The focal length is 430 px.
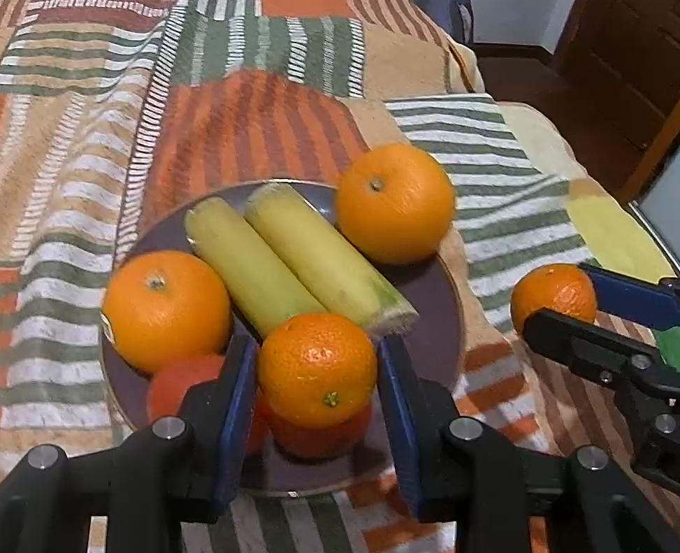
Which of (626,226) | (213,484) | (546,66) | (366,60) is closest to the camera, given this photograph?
(213,484)

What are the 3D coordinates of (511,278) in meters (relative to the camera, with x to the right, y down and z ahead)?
(0.119, 0.003, 0.282)

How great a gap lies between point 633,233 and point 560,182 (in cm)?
13.1

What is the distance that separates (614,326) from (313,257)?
21.2 cm

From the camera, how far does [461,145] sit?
13.49 inches

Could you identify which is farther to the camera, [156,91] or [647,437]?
[156,91]

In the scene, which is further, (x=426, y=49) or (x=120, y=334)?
(x=426, y=49)

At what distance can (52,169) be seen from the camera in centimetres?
27.5

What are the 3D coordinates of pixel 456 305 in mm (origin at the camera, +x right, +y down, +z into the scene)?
(64, 16, 230)

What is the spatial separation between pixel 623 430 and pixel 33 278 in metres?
0.37

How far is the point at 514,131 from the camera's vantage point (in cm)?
38.2

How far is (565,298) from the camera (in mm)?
150

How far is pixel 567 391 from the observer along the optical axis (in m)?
0.23

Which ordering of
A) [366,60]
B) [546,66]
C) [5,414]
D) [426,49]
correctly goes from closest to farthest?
[5,414]
[366,60]
[426,49]
[546,66]

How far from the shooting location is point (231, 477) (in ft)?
0.25

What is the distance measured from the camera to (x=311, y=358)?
0.359 feet

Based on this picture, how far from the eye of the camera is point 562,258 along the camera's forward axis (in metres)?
0.30

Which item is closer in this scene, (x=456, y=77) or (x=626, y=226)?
(x=626, y=226)

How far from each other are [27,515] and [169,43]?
1.338ft

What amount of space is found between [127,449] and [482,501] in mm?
63

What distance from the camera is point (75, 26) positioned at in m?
0.33

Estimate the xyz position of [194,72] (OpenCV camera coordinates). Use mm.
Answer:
(-134, -187, 349)

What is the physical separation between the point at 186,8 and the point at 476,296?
0.40 m
